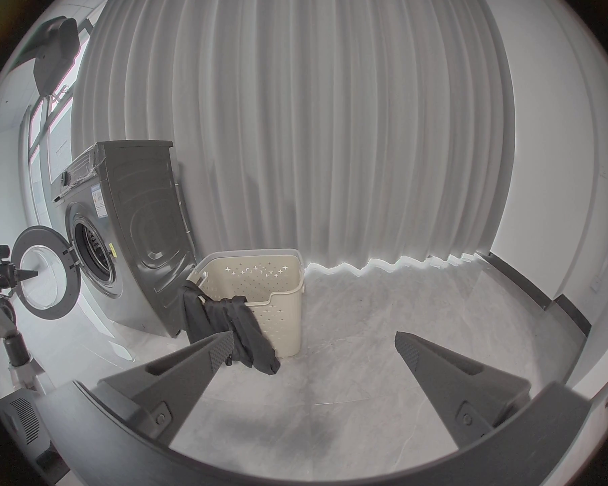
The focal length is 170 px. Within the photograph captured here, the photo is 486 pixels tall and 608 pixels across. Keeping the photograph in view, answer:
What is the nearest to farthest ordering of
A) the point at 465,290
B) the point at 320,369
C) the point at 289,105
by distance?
the point at 320,369 < the point at 289,105 < the point at 465,290

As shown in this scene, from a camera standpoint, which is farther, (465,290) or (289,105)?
(465,290)

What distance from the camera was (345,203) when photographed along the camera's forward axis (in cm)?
92.9

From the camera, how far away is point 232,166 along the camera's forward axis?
862 millimetres

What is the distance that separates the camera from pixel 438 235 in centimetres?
103.9

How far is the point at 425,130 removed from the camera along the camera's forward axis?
74.2 cm

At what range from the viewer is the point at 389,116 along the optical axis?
72.8 cm

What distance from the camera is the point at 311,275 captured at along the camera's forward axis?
1.095 m

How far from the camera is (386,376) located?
0.493 meters

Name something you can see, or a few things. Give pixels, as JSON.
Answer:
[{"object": "dark baseboard", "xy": [525, 280]}]

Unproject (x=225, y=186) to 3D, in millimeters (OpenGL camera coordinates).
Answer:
(-424, 308, -879)

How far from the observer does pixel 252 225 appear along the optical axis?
103.3 cm

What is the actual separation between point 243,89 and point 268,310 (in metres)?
1.005

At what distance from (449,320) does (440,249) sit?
60.4 centimetres

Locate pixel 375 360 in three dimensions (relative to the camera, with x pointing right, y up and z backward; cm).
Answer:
(27.2, -45.4, -56.1)

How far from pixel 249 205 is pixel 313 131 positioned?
1.743ft

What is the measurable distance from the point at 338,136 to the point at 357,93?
0.262 meters

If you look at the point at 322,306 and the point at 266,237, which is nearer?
the point at 322,306
